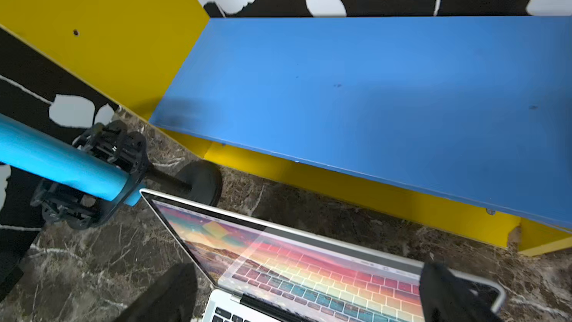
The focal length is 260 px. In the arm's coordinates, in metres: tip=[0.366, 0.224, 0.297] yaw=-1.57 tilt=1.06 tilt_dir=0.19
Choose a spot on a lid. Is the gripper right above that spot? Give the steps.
Lid: pixel (238, 236)
Where the gripper would land: (359, 289)
Error right in the image ≈ -0.101 m
Error up in the image ≈ 0.038 m
Image right, in the arm's axes = (cos(yaw), sin(yaw)) = (cos(-1.57), sin(-1.57)) = (0.001, -1.000)
Image up, in the arm's axes = (-sin(yaw), cos(yaw)) = (1.000, 0.001)
Move = error right · image right + error up · image up = -0.101 · (0.001, -1.000) + 0.038 · (1.000, 0.001) = (0.038, 0.101) m
Target = tip + move = (0.366, 0.224) + (0.038, 0.101) = (0.404, 0.325) m
Length of the move = √(0.038² + 0.101²) = 0.108 m
Lined up (within 0.02 m)? 0.108 ≥ 0.02, so no
